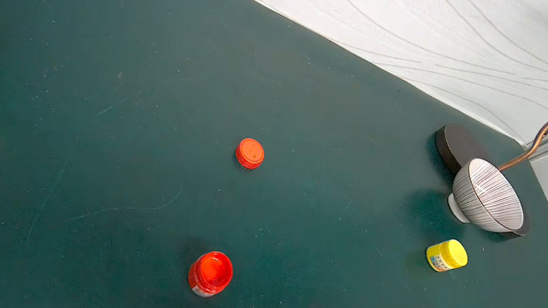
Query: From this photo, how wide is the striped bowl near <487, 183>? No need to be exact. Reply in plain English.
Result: The striped bowl near <487, 183> measures 12 cm across.
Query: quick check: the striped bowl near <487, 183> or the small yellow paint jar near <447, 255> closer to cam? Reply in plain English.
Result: Of the striped bowl near <487, 183> and the small yellow paint jar near <447, 255>, the lower depth value goes to the small yellow paint jar.
